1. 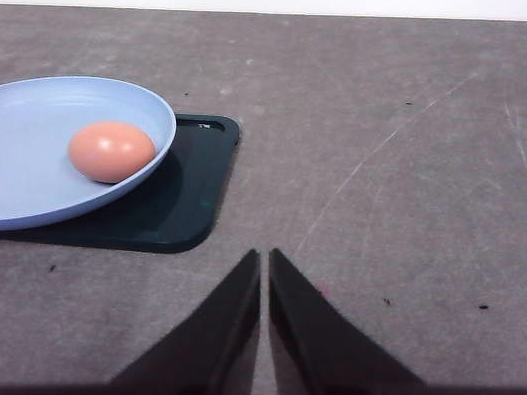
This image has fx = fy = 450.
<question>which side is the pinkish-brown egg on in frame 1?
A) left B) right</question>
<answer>A) left</answer>
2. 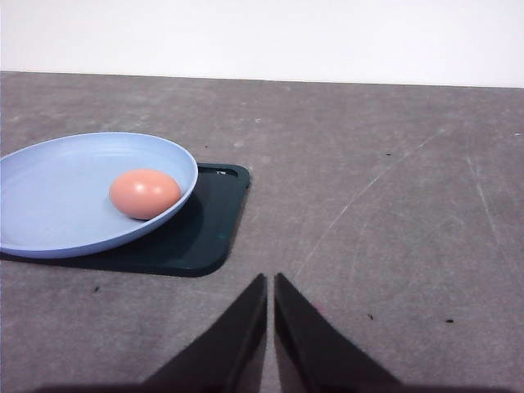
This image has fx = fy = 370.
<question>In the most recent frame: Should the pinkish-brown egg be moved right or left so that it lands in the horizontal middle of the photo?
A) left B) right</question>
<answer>B) right</answer>
